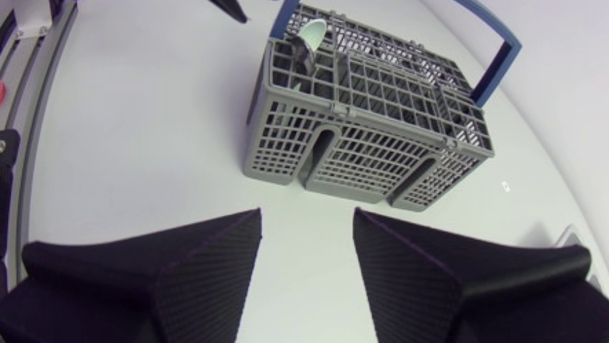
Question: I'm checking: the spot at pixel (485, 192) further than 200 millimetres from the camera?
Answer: Yes.

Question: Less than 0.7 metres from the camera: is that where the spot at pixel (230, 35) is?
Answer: Yes.

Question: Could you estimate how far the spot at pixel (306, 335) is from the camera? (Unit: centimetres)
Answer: ~23.6 centimetres.

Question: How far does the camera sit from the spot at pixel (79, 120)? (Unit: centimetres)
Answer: ~26.7 centimetres.

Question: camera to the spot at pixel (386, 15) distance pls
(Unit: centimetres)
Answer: ~64.2 centimetres.

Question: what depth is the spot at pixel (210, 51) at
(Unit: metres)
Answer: ~0.384 metres.

